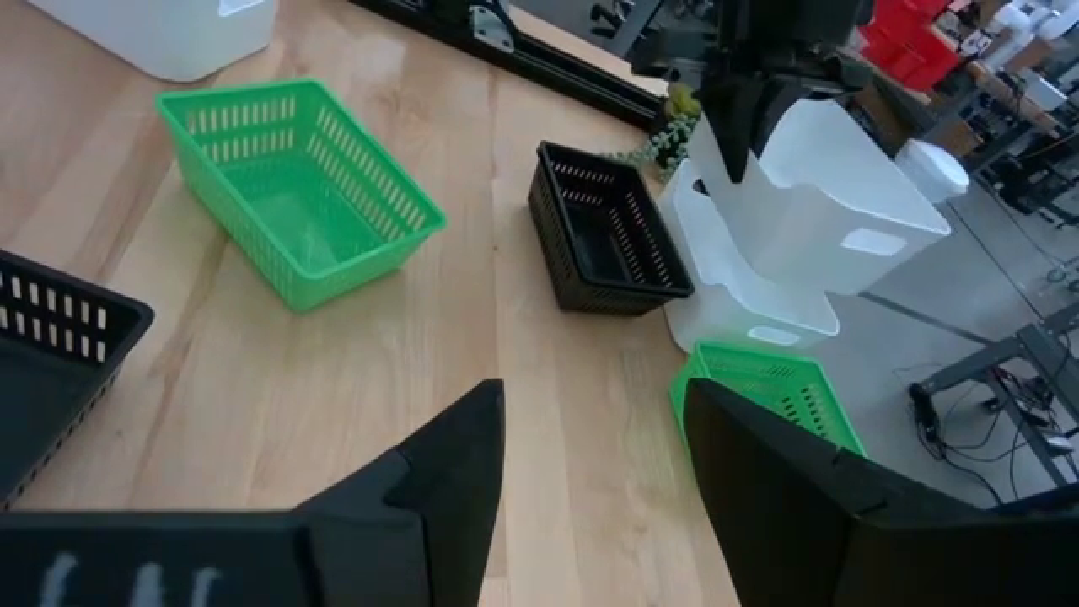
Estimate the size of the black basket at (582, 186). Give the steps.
Real size ~ 15.8 cm
Edge pixels: (568, 148), (633, 314)
Apparent size = sqrt((633 - 568)**2 + (314 - 148)**2) = 178 px
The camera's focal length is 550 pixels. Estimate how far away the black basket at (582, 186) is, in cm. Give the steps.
Distance from the camera = focal length * real size / apparent size = 550 * 15.8 / 178 = 48.8 cm
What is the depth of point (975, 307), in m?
3.46
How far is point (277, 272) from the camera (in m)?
0.31
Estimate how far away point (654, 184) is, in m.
0.63
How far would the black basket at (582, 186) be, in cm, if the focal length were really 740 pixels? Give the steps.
Distance from the camera = focal length * real size / apparent size = 740 * 15.8 / 178 = 65.7 cm
